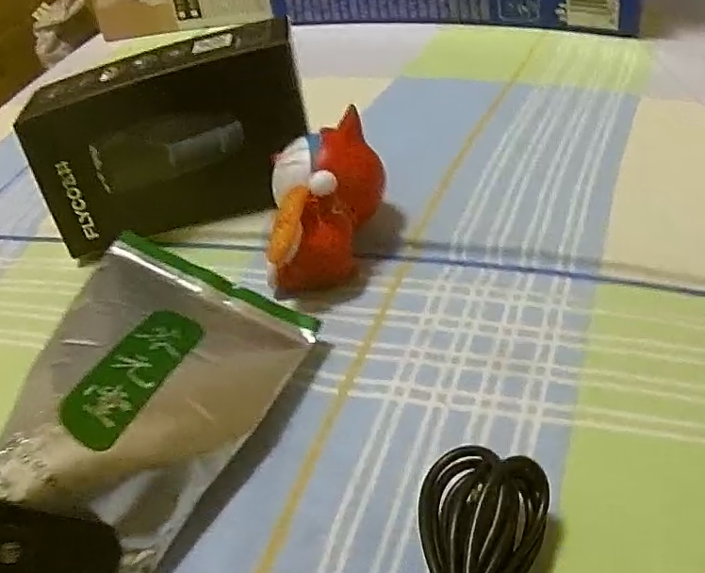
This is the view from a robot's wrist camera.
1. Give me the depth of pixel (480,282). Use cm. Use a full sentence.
In this image, the depth of pixel (480,282) is roughly 26.7 centimeters.
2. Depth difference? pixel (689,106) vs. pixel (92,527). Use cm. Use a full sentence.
The depth offset of pixel (689,106) relative to pixel (92,527) is 20.2 centimeters.
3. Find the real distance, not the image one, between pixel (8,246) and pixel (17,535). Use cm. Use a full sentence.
The direct distance between pixel (8,246) and pixel (17,535) works out to 27.0 centimeters.
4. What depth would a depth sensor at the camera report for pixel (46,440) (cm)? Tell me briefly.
In camera coordinates, pixel (46,440) has a depth of 18.1 centimeters.
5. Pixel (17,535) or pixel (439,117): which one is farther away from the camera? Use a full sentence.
Measured from the camera, the farther of pixel (17,535) and pixel (439,117) is pixel (439,117).
